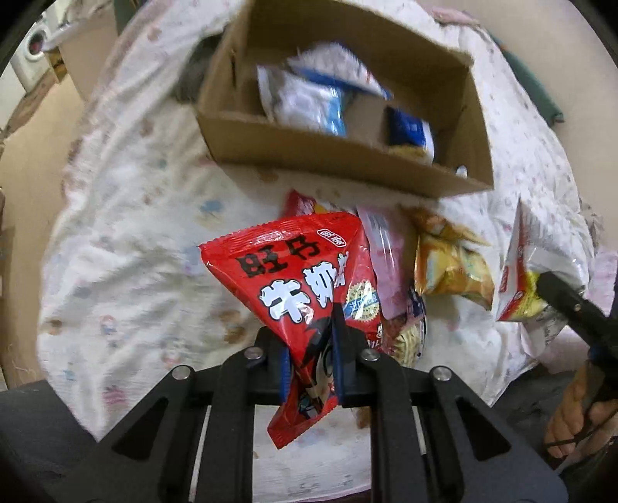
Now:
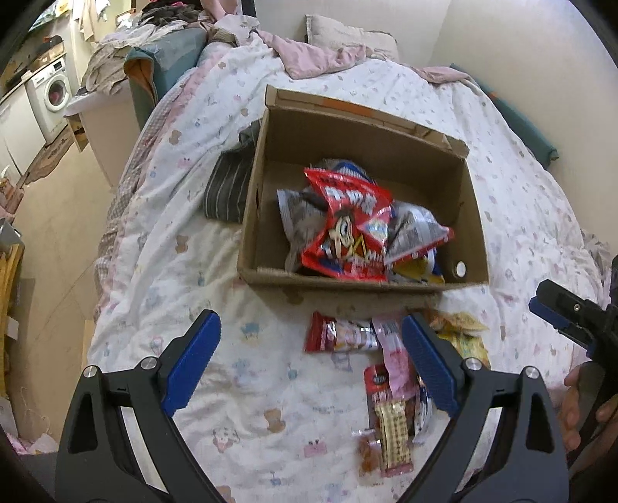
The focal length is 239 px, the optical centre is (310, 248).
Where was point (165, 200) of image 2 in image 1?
[136, 91]
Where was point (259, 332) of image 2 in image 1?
[221, 212]
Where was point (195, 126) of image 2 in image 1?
[177, 25]
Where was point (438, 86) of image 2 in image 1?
[445, 26]
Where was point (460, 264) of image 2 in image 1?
[461, 168]
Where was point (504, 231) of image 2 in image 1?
[505, 161]
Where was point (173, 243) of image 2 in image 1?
[138, 128]
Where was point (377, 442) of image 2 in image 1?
hidden
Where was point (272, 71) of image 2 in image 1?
out of view
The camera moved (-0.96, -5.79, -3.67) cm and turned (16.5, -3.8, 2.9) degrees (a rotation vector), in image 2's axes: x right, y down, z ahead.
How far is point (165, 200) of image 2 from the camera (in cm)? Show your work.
Same point in image 1: (136, 91)
Lens distortion: too large to triangulate
Depth ≈ 30.0 cm
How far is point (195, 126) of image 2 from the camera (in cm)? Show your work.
Same point in image 1: (177, 25)
Lens distortion: too large to triangulate
Depth ≈ 34.3 cm
